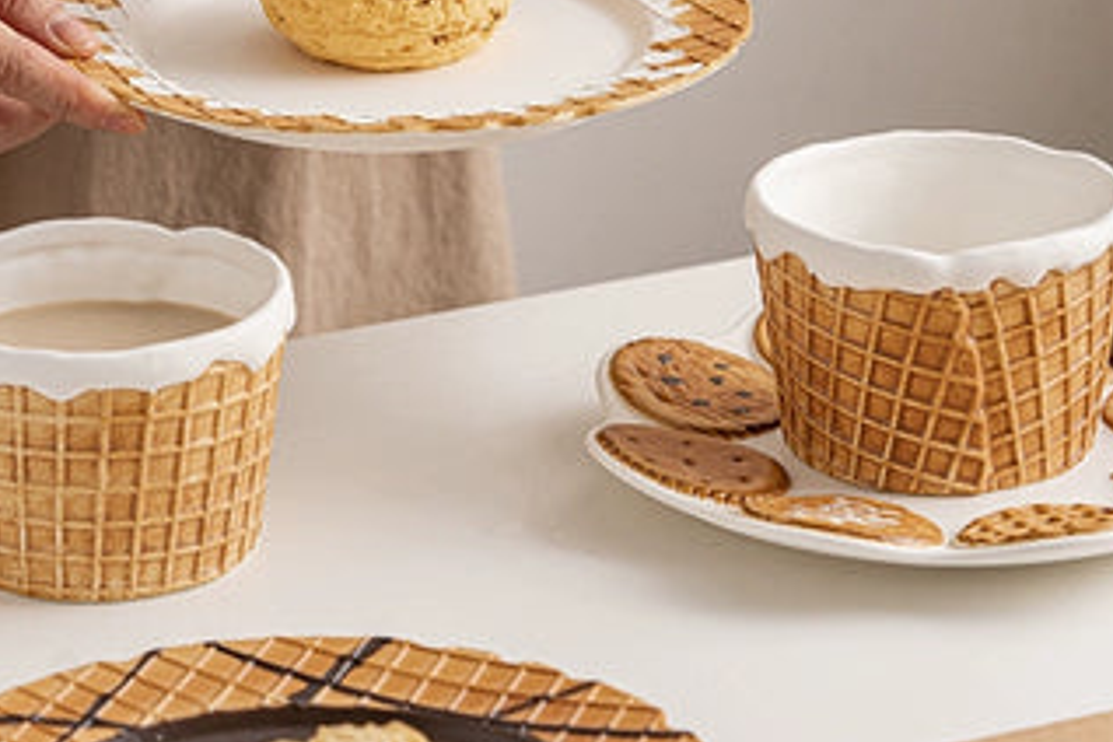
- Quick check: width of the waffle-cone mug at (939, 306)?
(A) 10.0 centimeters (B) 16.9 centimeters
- A
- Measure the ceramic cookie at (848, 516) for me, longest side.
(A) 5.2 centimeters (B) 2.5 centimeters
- A
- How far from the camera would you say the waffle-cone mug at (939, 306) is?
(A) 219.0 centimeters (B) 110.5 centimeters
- B
